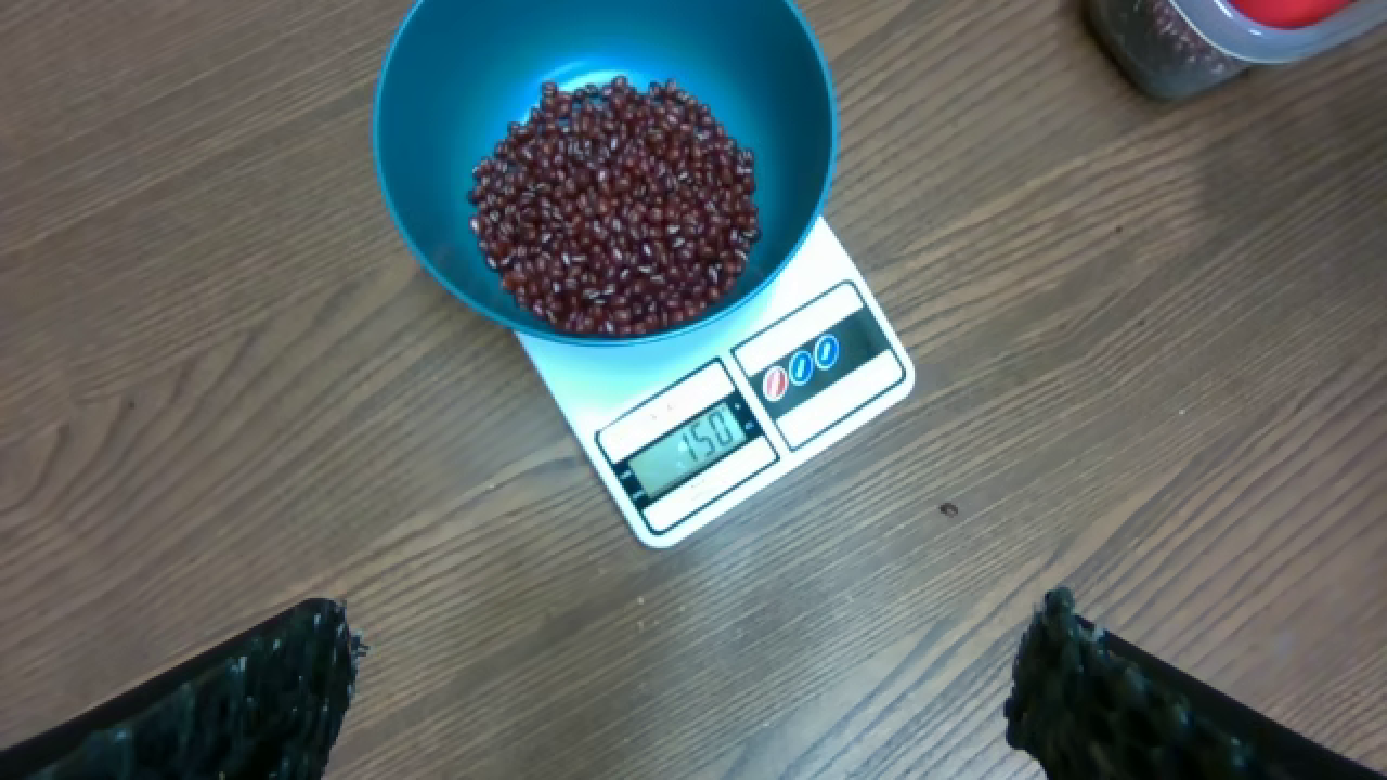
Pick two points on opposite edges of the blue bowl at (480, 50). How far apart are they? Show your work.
Real size: about 16.3 cm
Edge pixels: (378, 172), (831, 172)
Size in pixels = 831 - 378 = 453 px
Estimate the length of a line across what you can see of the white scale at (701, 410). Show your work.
Real size: about 15.0 cm
Edge pixels: (585, 447), (864, 284)
Size in pixels = sqrt((864 - 585)^2 + (447 - 284)^2) = 323 px
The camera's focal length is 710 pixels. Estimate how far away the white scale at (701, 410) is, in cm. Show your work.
Distance = focal length * real size / size in pixels = 710 * 15.0 / 323 = 33.0 cm
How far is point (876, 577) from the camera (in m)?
0.334
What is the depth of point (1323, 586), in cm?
34.5
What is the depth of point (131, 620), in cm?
31.3
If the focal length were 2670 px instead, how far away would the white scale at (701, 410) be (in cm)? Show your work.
Distance = focal length * real size / size in pixels = 2670 * 15.0 / 323 = 124.0 cm
